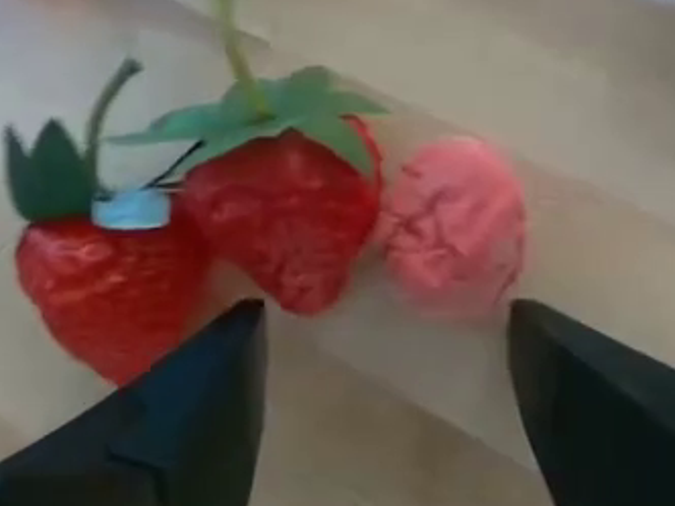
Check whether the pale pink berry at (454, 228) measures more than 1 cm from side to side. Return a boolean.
True
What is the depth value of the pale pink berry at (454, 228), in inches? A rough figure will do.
4 in from the camera.
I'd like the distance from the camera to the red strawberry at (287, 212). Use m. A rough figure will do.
About 0.10 m.
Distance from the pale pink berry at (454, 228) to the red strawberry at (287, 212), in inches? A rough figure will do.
1 in
